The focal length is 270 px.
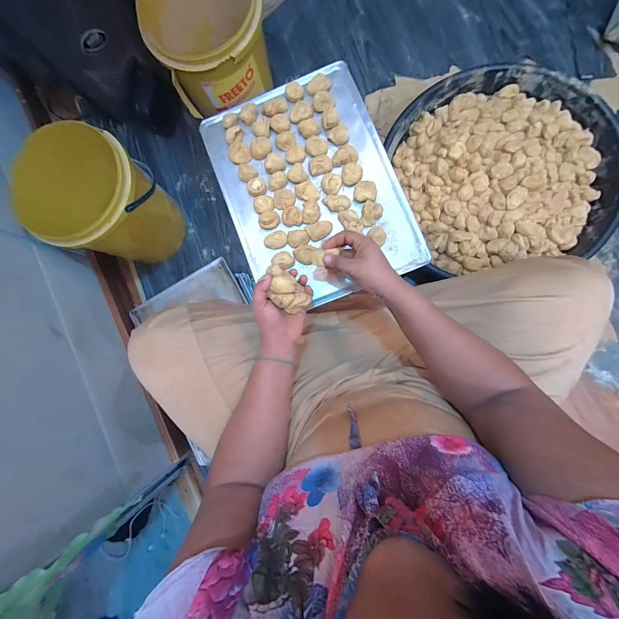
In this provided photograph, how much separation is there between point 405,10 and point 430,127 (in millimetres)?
474

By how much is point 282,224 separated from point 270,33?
0.778 meters

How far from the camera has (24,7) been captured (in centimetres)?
58.8

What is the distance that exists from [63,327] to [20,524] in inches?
14.79

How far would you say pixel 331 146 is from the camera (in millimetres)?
547

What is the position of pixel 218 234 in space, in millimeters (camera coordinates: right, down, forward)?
(-302, -249, 904)

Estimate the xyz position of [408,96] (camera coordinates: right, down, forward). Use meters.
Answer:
(0.305, -0.653, 0.839)

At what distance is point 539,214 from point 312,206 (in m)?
0.561

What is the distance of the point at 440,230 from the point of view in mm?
689

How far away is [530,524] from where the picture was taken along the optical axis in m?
0.200

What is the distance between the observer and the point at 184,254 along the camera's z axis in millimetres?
907

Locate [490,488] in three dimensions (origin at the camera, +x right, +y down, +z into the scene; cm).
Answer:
(15.1, 14.9, 22.7)

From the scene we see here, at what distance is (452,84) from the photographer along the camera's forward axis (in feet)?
2.227

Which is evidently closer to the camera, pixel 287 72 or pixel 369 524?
pixel 369 524

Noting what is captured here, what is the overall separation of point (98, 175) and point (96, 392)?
56.0 cm

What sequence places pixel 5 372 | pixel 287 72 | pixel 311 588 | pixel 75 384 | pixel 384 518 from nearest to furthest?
pixel 311 588 → pixel 384 518 → pixel 5 372 → pixel 75 384 → pixel 287 72

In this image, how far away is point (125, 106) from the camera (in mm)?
841

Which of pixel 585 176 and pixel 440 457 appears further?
pixel 585 176

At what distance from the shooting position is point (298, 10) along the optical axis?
86.9 centimetres

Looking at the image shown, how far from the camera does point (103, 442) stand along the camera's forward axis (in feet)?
2.028

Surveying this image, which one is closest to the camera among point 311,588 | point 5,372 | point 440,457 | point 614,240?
point 311,588

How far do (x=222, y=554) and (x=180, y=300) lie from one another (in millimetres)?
691

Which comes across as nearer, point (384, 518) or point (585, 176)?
point (384, 518)
